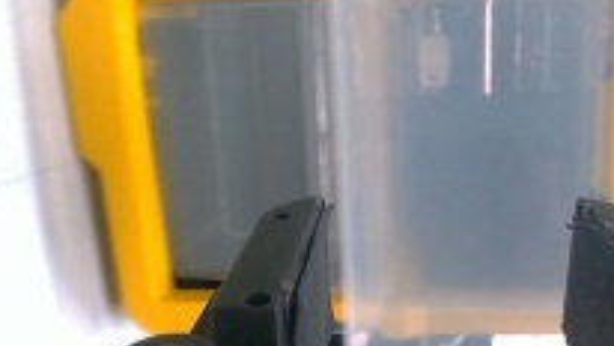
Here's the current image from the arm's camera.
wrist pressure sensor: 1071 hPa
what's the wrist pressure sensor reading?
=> it's reading 1071 hPa.
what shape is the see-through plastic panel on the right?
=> roughly rectangular
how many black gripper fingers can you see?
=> there are two black gripper fingers.
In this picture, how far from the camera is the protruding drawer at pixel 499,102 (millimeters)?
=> Approximately 158 mm
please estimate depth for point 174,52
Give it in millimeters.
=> Approximately 263 mm
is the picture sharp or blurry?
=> pretty blurry
